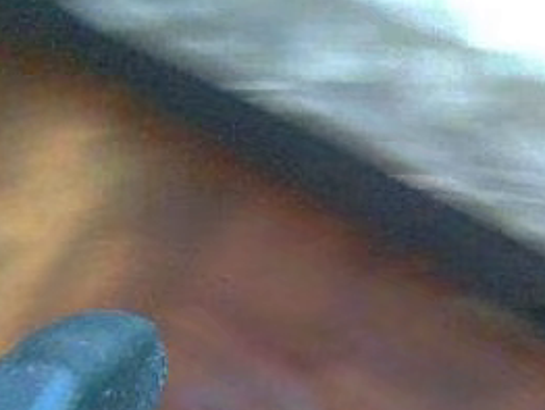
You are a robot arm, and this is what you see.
Does the point at 350,356 sit beyond the 300 mm mark from the camera? (yes/no)
Answer:
Yes.
How far is the point at 452,28 from me, looking through this camera?
Answer:
About 296 mm.
Can you see whether the point at 154,352 or the point at 402,396 is farther from the camera?
Answer:
The point at 402,396.
How far would I have to move to get from the point at 154,352 to the point at 452,28 in a straight line?
Answer:
About 226 mm.
